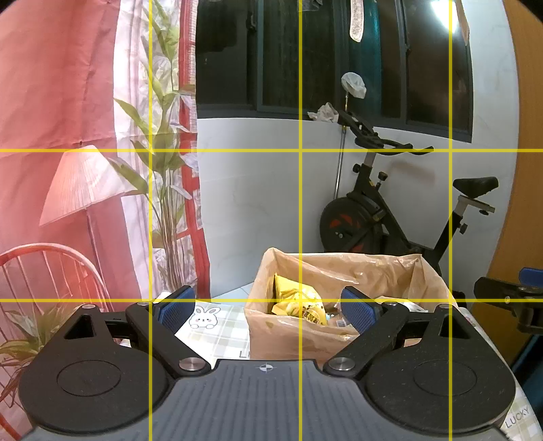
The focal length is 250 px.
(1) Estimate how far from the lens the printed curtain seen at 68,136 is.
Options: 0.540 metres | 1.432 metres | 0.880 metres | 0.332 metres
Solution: 0.332 metres
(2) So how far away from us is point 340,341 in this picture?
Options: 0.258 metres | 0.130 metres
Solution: 0.258 metres
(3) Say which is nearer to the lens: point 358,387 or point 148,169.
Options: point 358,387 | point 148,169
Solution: point 358,387
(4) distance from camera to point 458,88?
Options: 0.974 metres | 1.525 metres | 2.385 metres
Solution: 0.974 metres
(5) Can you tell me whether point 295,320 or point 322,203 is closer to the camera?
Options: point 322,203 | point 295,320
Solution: point 295,320
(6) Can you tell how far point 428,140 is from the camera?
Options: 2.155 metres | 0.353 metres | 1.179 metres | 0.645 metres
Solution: 1.179 metres
